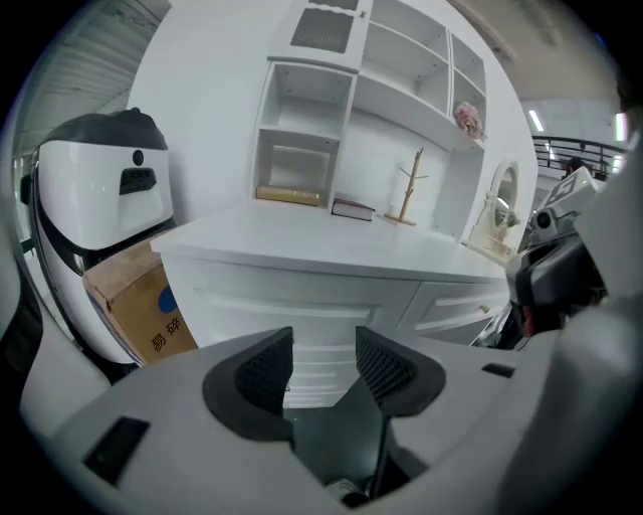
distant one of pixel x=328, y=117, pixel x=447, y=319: Pixel x=328, y=117.
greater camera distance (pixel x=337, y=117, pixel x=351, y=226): Pixel x=337, y=117.
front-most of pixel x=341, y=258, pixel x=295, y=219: Pixel x=341, y=258.
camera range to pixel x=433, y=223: 81 cm.
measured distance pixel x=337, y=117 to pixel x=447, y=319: 85 cm.
